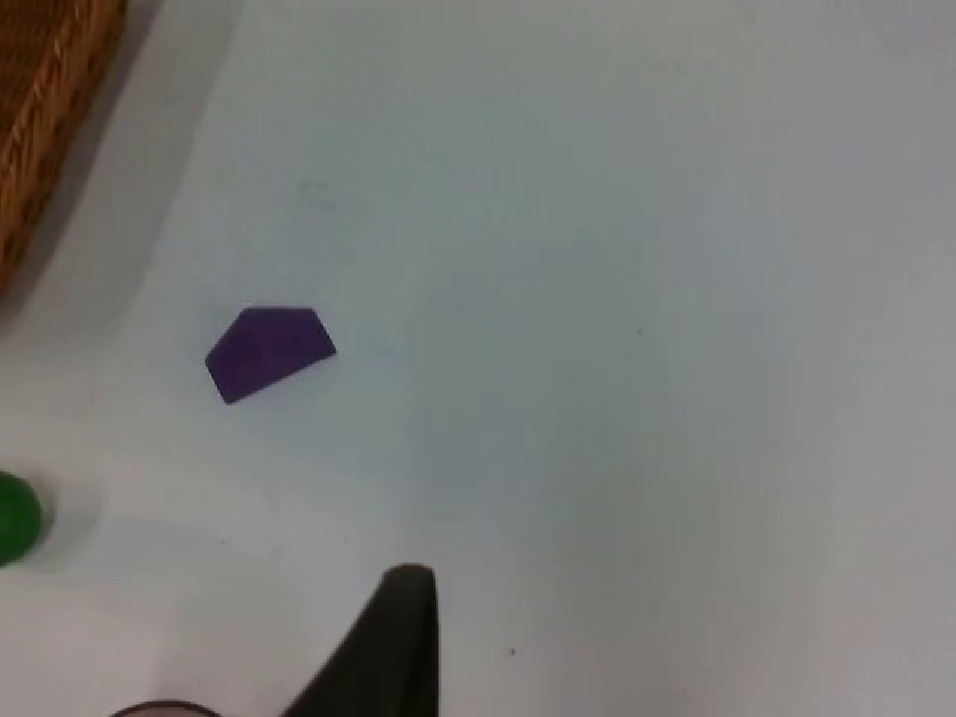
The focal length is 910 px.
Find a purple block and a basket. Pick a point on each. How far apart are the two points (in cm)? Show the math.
Purple block: at (271, 354), depth ≈ 42.3 cm
Basket: at (45, 105), depth ≈ 44.3 cm
Gap across the image ≈ 16.5 cm
Depth gap = 44.3 - 42.3 = 2.0 cm
Distance = √(gap across the image² + depth gap²) = √(16.5² + 2.0²) = 16.6 cm
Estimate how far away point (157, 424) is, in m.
0.434
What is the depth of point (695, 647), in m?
0.393
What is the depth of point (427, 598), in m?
0.107
